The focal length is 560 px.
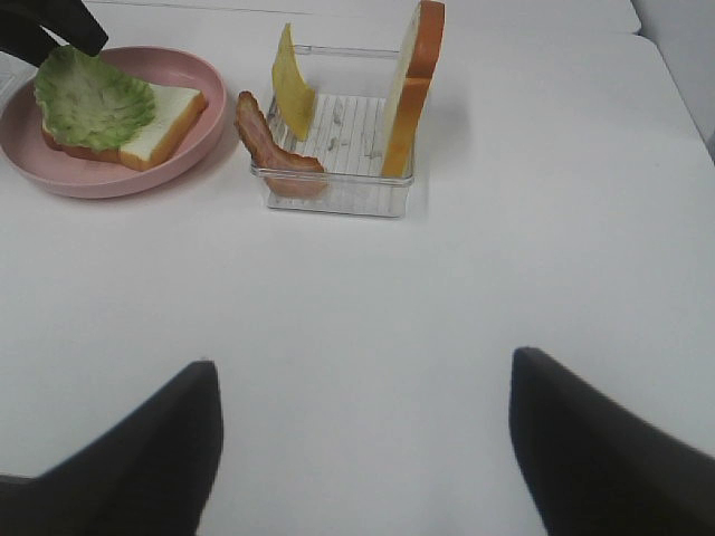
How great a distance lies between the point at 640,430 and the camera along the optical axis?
85 millimetres

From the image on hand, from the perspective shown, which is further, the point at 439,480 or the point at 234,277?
the point at 234,277

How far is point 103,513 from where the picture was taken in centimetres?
6.8

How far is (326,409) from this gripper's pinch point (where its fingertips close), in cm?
25.4

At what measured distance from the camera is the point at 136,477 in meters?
0.08

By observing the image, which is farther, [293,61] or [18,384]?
[293,61]

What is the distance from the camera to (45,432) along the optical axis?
1.163ft

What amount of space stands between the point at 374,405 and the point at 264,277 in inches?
5.27

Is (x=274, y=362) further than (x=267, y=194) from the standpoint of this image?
No

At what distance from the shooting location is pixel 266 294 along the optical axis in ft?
1.38

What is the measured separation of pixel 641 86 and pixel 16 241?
2.000 ft

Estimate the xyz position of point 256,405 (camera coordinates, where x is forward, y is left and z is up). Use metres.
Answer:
(0.365, 0.066, -0.103)

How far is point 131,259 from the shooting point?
0.44 meters

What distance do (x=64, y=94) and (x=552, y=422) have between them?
20.21 inches

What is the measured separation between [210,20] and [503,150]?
392 mm

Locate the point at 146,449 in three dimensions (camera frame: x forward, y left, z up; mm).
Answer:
(83, 31, -30)

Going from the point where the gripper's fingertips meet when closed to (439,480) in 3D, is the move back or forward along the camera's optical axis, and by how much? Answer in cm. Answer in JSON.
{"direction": "forward", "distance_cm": 21.5}

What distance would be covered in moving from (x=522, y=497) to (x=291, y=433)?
0.14 metres

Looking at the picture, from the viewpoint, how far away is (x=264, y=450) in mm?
346

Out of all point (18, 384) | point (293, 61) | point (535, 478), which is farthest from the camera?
point (293, 61)

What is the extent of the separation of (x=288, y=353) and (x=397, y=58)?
318mm

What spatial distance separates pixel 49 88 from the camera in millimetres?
486

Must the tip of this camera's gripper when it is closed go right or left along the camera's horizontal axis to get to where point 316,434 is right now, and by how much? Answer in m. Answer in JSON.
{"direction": "left", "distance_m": 0.026}

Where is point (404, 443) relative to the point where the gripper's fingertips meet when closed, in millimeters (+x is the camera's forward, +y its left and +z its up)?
(228, -29, -91)

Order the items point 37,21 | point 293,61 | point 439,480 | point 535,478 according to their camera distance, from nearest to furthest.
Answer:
point 535,478
point 439,480
point 37,21
point 293,61

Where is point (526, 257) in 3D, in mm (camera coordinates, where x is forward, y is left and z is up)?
(445, -134, -8)

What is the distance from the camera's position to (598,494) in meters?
0.08
